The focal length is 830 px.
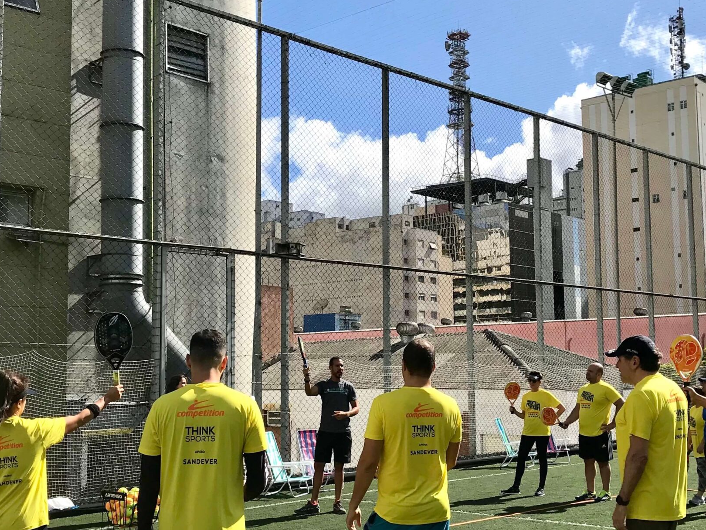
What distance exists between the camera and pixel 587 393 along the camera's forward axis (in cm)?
1125

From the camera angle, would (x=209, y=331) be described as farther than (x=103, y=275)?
No

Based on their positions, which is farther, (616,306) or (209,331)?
(616,306)

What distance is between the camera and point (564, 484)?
13332 mm

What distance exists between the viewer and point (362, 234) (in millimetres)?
13819

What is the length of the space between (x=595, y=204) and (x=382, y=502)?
16035 mm

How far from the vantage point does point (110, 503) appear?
739 centimetres

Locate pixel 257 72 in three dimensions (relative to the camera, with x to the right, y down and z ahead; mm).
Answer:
(-1379, -2761, 12070)

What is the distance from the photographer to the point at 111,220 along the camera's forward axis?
39.0 ft

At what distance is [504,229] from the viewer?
18.8m

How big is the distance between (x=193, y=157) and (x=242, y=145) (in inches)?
31.2

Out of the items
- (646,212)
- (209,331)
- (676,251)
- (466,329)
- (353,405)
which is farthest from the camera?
(676,251)

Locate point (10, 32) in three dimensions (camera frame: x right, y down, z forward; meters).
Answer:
(-5.20, -3.51, 12.63)

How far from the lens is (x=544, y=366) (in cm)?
1792

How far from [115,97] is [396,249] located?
17.7ft

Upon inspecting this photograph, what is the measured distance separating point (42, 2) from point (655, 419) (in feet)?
39.5

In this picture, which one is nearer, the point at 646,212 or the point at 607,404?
the point at 607,404

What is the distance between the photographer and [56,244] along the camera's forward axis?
1247cm

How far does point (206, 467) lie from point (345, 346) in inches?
538

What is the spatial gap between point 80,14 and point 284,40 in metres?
3.85

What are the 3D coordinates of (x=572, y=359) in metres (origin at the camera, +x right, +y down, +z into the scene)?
(5.36, 2.32, 20.22)

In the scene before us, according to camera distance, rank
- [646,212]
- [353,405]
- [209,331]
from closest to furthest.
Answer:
[209,331], [353,405], [646,212]

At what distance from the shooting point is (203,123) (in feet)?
42.8
